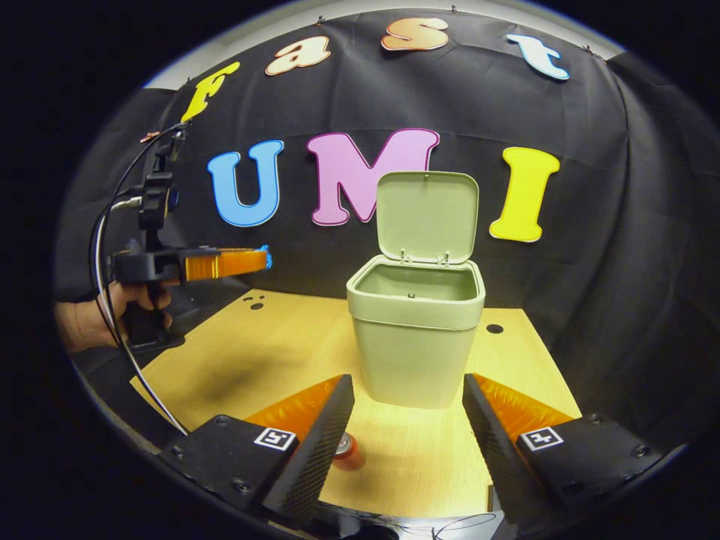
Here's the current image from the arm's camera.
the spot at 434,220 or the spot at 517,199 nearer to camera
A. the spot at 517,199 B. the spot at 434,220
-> B
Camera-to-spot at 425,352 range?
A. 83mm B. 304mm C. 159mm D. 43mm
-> B
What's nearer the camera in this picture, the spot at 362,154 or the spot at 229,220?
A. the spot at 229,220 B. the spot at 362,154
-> B
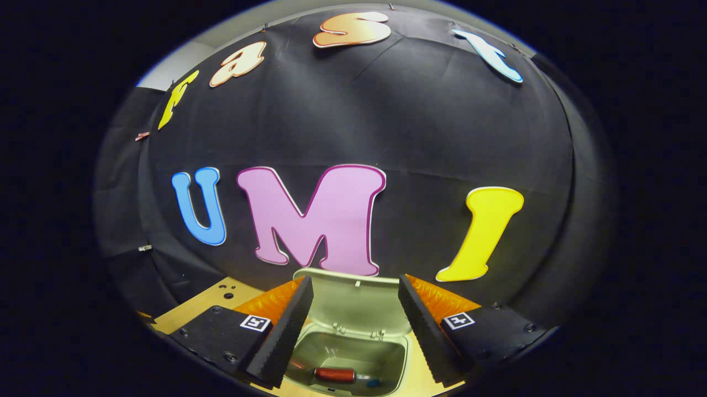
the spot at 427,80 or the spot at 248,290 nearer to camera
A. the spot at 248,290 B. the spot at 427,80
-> B
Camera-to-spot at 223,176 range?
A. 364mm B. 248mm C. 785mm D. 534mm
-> A
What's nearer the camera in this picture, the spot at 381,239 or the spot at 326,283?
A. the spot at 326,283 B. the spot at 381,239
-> A
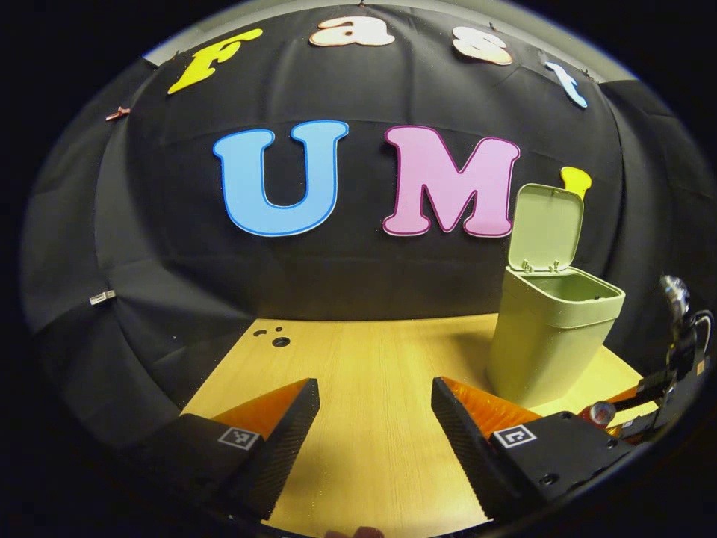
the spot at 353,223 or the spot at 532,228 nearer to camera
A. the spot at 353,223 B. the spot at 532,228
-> B
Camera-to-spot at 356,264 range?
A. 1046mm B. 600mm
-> B
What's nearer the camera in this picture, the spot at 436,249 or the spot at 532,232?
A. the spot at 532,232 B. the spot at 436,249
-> A
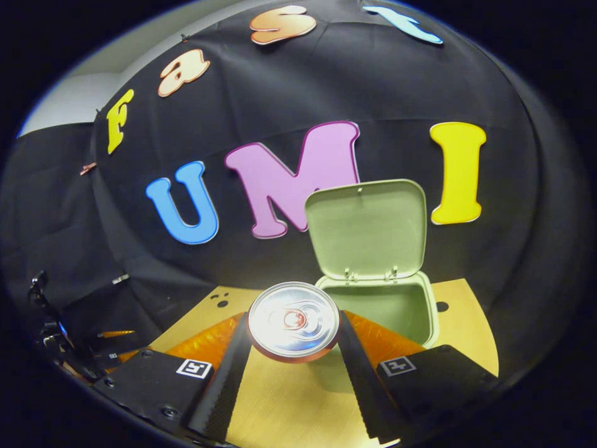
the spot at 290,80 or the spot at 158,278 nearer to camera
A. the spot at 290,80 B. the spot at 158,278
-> A
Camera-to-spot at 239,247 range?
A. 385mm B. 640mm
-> B
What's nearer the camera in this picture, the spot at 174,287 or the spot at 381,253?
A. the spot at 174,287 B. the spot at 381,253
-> B
